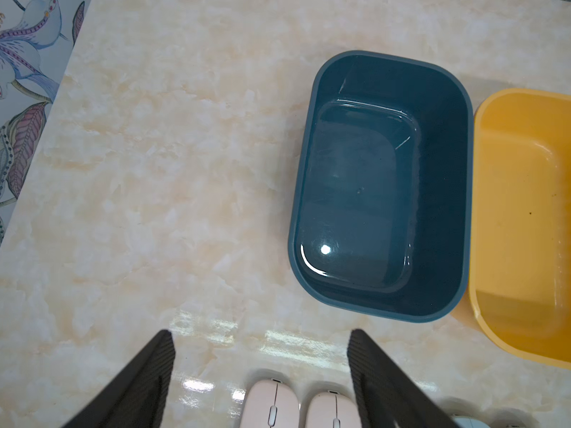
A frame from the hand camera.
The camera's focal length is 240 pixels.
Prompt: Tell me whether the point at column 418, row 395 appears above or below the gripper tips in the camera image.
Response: below

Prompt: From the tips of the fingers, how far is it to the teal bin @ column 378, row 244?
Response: 22.8 cm

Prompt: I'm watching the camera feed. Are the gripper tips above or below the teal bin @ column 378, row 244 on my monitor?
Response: below

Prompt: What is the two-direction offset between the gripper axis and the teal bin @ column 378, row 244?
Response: 13.4 cm to the right / 7.2 cm down

